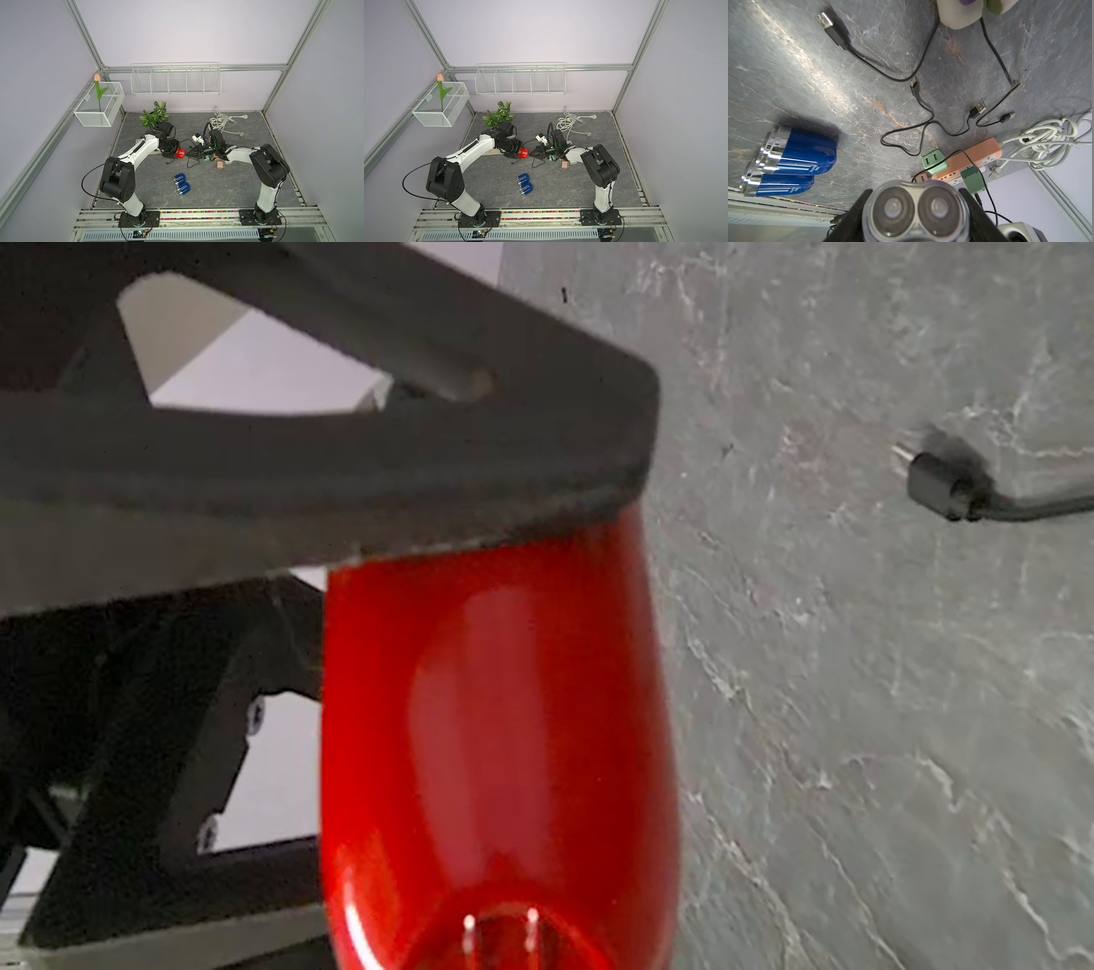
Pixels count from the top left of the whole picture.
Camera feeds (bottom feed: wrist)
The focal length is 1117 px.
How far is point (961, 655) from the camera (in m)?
0.22
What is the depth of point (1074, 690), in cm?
19.4
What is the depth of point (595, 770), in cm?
8.9
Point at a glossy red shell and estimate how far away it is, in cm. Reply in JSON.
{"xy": [495, 815], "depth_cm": 8.6}
